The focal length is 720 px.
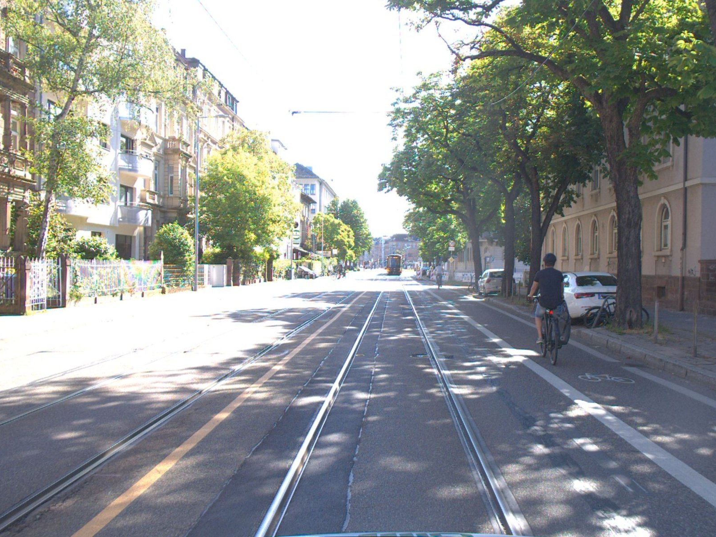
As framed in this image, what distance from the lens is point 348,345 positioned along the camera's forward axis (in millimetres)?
14165

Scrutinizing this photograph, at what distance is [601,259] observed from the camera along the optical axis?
33.8 m

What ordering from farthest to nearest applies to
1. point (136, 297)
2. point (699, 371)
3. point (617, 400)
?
point (136, 297), point (699, 371), point (617, 400)

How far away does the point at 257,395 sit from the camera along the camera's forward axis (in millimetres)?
8710

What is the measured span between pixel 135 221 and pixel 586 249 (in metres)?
25.5

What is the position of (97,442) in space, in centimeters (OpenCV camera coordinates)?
(-229, 146, 643)

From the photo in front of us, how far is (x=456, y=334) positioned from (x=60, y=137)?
17402mm

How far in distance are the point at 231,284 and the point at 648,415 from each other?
130ft

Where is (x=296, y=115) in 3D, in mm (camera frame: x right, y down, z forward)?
(-1734, -4081, 20205)

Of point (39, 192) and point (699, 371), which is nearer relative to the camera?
point (699, 371)

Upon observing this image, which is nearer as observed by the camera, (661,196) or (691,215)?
(691,215)

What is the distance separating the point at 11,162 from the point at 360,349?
1934 cm

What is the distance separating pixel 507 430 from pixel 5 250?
2481cm

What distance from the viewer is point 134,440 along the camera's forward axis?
6.57m

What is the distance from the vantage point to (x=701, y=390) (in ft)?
32.3

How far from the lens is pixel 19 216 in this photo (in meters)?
28.5

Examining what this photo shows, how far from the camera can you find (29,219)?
95.1 ft

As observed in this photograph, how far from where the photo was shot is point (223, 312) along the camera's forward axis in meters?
24.0

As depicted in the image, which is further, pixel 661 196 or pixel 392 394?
pixel 661 196

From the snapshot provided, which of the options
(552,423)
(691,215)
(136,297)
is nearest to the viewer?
(552,423)

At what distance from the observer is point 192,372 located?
10646mm

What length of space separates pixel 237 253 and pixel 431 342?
121 ft

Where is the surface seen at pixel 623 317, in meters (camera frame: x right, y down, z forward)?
(6.17, 1.10, 16.62)
